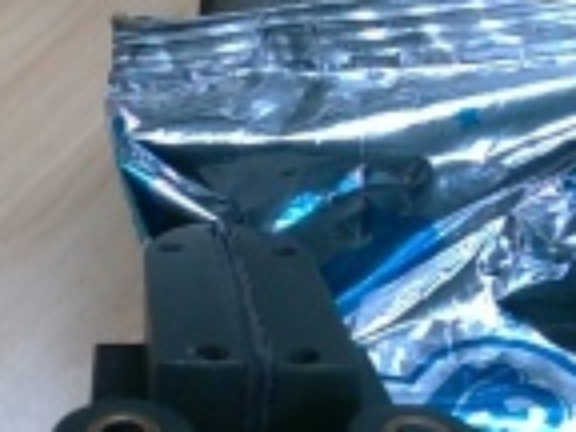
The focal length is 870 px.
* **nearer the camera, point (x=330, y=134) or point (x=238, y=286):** Point (x=238, y=286)
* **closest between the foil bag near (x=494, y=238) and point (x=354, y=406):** Point (x=354, y=406)
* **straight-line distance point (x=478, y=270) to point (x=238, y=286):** 2.2 inches
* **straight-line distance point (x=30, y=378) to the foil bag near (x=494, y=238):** 8.1 inches
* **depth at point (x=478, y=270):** 5.8 inches
